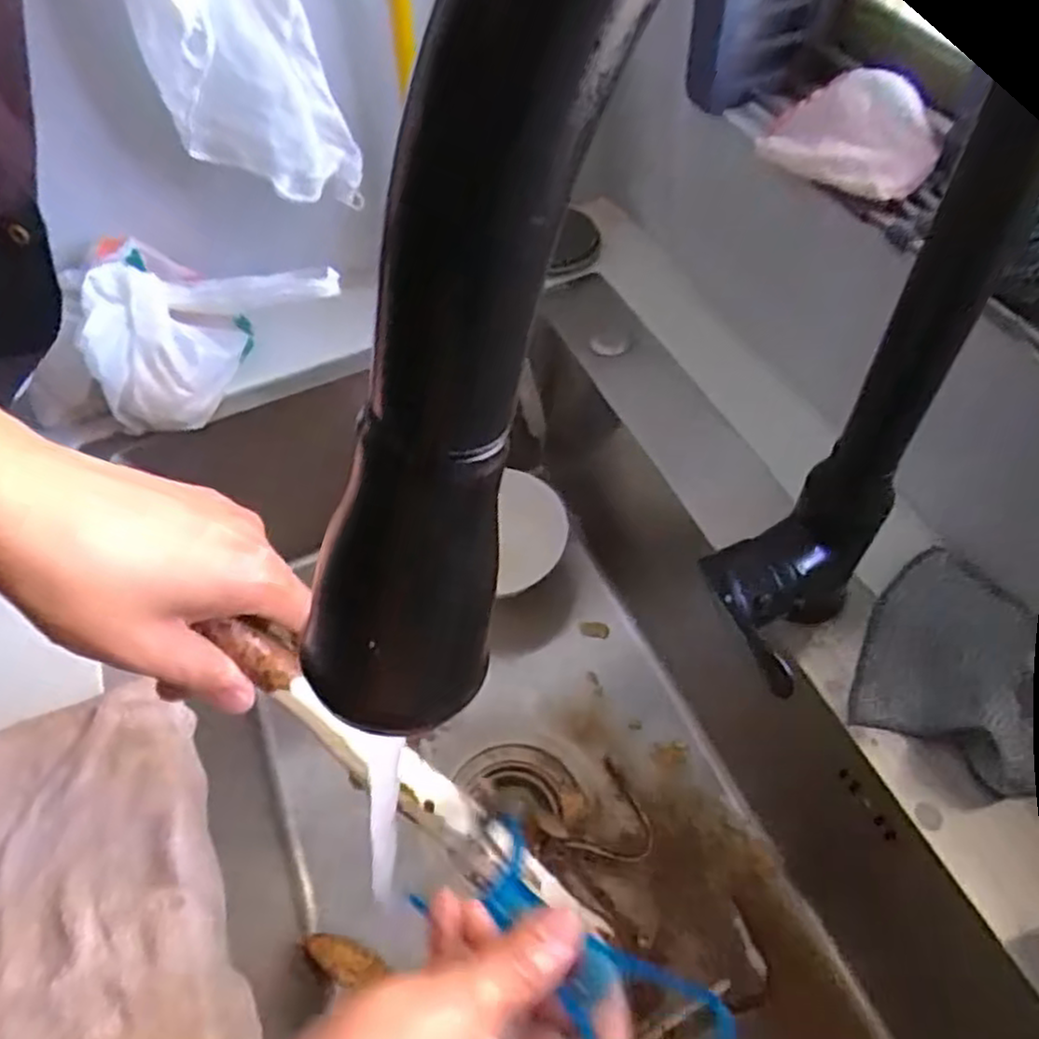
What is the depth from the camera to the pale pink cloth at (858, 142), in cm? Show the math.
Edges: (755, 140), (937, 140)
Actual size parallel to the image plane ≈ 8.8 cm
Size in the image = 937 - 755 = 182 px
Focal length ≈ 730 px
Depth = focal length * actual size / size in the image = 730 * 8.8 / 182 = 35.3 cm
